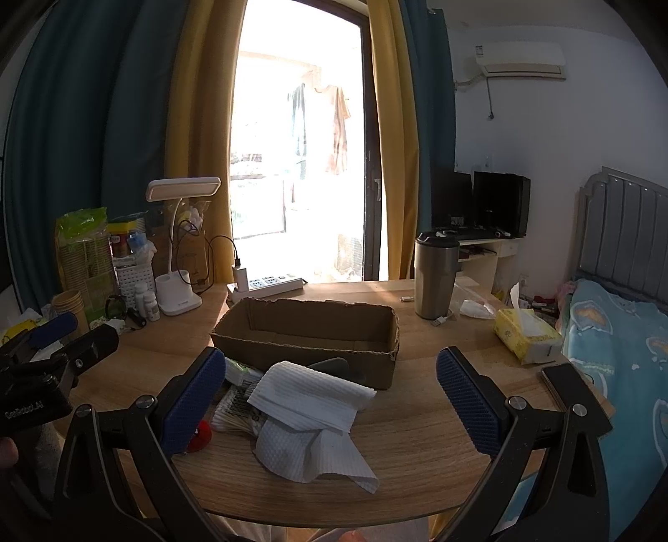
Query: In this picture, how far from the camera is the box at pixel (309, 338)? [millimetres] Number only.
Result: 434
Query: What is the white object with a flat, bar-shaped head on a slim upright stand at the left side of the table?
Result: It is a white desk lamp.
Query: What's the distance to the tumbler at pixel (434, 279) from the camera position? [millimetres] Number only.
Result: 449
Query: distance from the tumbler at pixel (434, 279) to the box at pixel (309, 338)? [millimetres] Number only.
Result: 250
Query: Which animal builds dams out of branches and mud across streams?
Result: The beaver
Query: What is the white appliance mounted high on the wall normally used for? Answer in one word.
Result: Cooling
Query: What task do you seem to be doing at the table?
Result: I seem to be handling or tidying the items in and around the open cardboard box.
